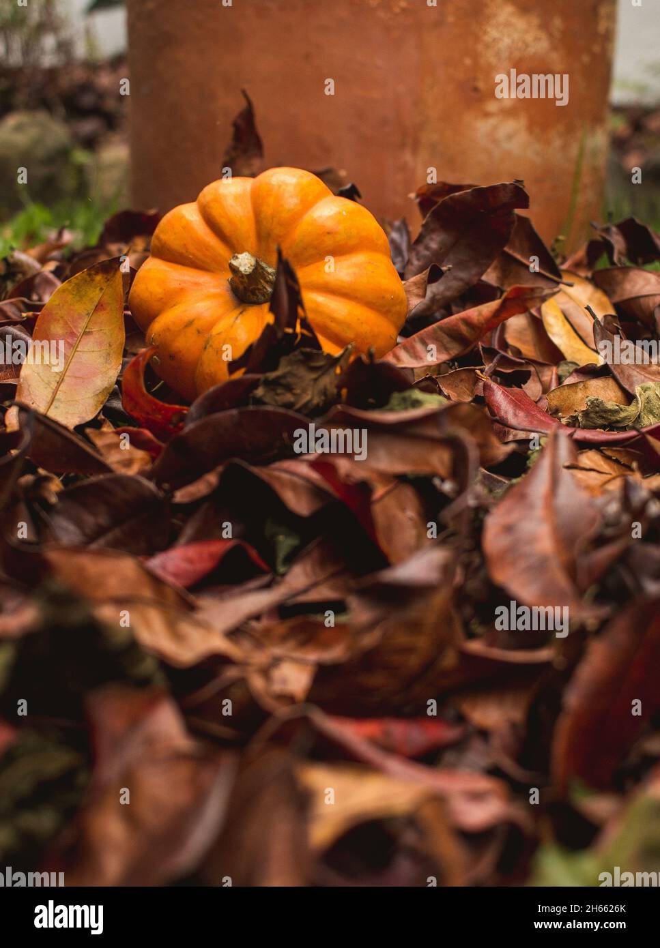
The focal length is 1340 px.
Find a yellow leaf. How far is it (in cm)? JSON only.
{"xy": [77, 346], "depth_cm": 47.8}
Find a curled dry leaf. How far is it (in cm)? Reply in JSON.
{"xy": [544, 547], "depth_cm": 38.5}
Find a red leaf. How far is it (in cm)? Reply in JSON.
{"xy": [538, 419], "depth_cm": 48.0}
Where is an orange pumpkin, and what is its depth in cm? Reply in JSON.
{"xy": [239, 274], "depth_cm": 49.4}
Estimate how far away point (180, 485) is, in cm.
43.6
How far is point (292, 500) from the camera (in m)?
0.413
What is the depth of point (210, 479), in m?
0.424
